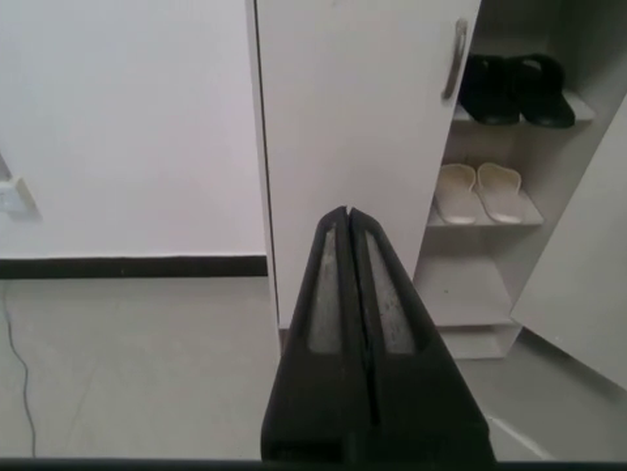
[request] Let me know how far beyond the closed door at <354, 118> the point at <578, 399> sits along the viewing direction. A rough figure will do. Reply in plain English.
[reply] Roughly 40 cm.
[request] For this image, determine the depth of the point at <367, 118>. A rough figure will do. Reply in plain English.
[reply] Depth: 57 cm.
[request] What distance separates the point at <3, 149> from the closed door at <354, 118>? A rough figure will do. Reply in plain English.
[reply] approx 80 cm
[request] Which is closer to where the photo was taken from, the point at <414, 47> or the point at <110, 56>? Reply in plain English.
[reply] The point at <414, 47> is closer to the camera.
[request] From the camera, how far is the point at <615, 334>? A rough figure will do. Reply in plain English.
[reply] Around 77 cm.
[request] Where along the depth axis is the point at <408, 221>, counting from the camera? A rough figure will do. Reply in plain English.
[reply] The point at <408, 221> sits about 71 cm away.
[request] distance camera the point at <3, 149>
A rough figure will do. Reply in plain English.
[reply] Roughly 92 cm from the viewpoint.
